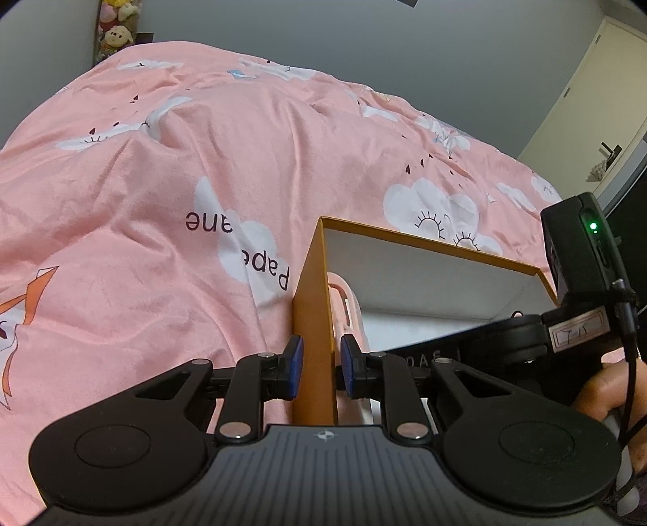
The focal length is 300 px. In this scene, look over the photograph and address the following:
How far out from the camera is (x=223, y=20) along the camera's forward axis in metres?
1.211

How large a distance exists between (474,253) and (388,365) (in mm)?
238

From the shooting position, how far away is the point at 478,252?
28.6cm

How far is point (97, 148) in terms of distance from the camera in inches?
8.47

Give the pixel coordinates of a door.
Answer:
[598, 81]

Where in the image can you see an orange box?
(311, 283)

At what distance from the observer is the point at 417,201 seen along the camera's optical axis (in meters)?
0.430

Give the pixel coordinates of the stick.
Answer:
(343, 299)

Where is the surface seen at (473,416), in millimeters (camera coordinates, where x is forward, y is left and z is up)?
(60, -36, -36)

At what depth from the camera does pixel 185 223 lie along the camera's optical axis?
250 mm

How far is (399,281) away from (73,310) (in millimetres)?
301

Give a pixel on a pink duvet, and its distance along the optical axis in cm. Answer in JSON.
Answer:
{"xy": [161, 202], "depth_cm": 23.8}

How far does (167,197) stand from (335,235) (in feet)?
0.514

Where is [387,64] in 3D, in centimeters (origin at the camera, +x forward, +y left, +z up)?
(154.2, -39.2, 128.1)

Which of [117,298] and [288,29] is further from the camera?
[288,29]

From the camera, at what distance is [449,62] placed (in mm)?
1510

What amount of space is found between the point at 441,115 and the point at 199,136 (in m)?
2.056

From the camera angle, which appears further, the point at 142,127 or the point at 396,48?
the point at 396,48

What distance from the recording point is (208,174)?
0.285 meters

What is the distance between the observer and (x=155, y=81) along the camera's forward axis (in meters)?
0.446

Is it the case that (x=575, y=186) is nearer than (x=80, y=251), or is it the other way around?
(x=80, y=251)
